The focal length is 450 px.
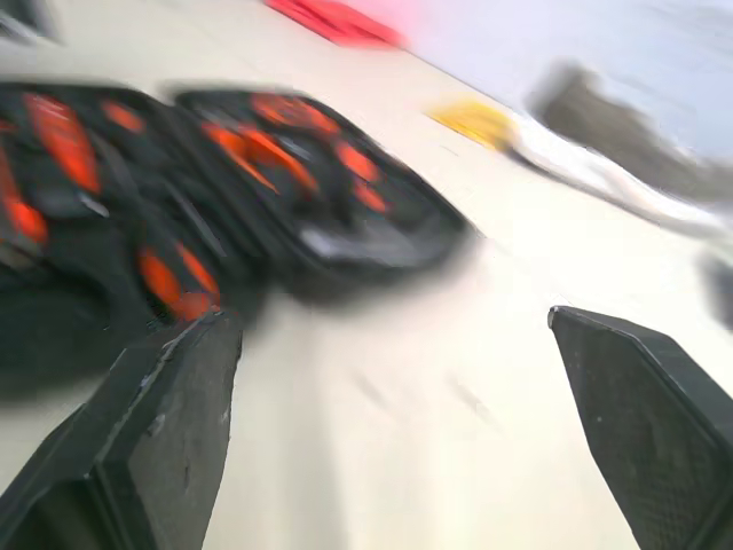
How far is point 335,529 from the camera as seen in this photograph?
6.79 inches

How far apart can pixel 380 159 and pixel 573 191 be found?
29.2cm

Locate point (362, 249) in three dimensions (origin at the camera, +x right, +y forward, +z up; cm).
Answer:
(-0.2, 28.8, 1.5)

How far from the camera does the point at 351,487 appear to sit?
18.8 centimetres

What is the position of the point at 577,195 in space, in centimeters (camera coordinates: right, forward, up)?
(25.4, 53.9, 9.3)

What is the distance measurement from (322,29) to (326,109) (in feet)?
1.488

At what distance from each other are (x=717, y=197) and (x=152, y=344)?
639 mm

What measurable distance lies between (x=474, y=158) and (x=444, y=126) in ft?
0.271

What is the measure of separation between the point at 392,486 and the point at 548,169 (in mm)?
464

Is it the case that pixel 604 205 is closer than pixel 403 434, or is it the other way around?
pixel 403 434

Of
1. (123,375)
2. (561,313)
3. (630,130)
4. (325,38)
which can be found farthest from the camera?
(325,38)

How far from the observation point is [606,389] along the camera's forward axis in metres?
0.080

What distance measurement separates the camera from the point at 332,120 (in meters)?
0.407

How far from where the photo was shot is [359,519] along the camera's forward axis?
7.02 inches

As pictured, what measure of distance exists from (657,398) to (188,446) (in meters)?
0.070

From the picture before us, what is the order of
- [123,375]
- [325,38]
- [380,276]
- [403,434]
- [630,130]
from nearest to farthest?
[123,375] < [403,434] < [380,276] < [630,130] < [325,38]

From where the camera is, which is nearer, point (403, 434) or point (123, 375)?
point (123, 375)

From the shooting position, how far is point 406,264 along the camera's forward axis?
0.292 m

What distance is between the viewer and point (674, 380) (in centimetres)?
6.4

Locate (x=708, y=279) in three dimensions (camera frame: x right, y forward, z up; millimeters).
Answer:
(350, 457, -7)

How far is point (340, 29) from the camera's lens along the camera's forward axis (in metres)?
0.766

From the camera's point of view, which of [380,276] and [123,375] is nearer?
[123,375]

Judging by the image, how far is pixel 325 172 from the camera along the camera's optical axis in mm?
345
